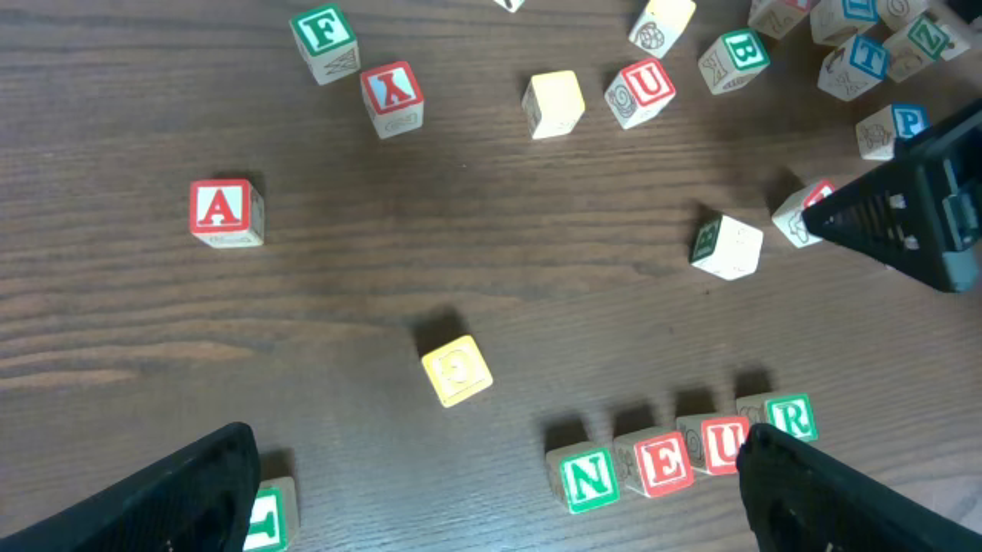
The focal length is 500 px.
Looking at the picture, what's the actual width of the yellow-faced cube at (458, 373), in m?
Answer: 0.030 m
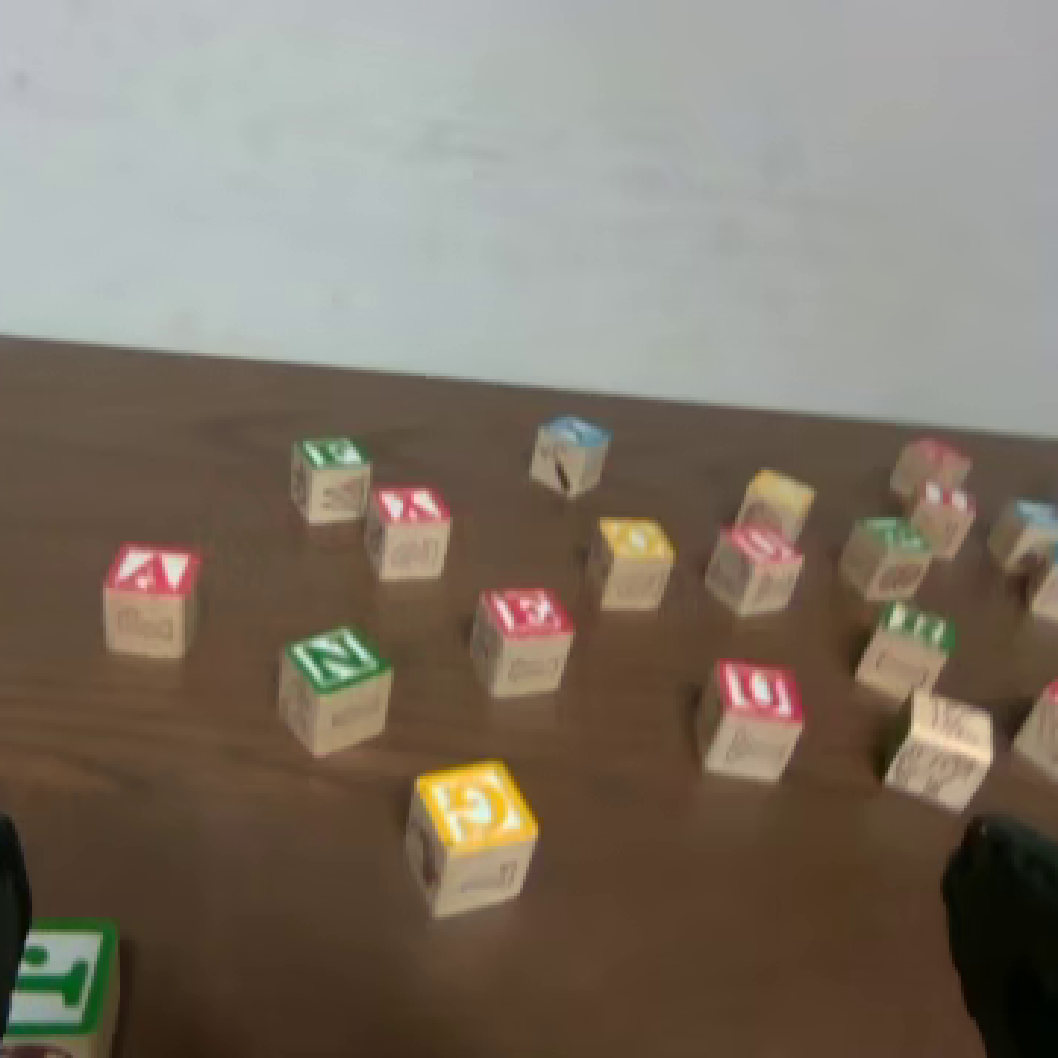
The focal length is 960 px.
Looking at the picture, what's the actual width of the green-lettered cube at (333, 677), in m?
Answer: 0.043 m
